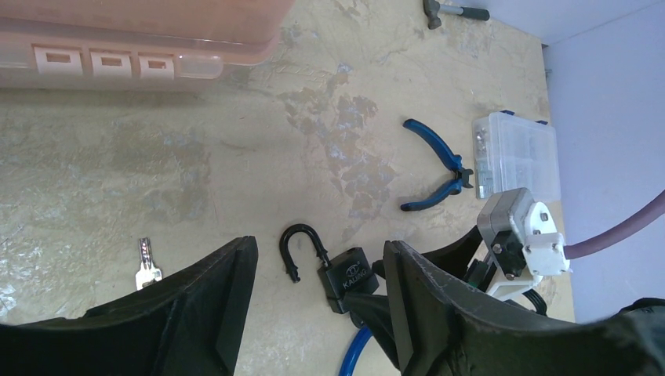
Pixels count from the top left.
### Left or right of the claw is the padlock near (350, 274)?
right

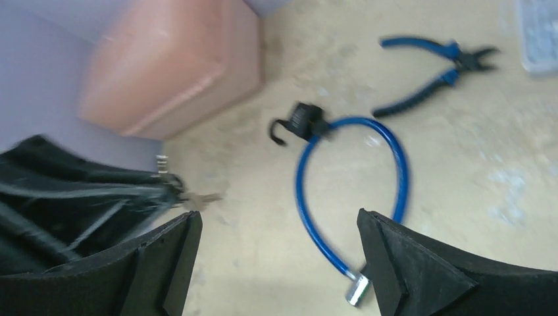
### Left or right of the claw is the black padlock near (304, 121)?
right

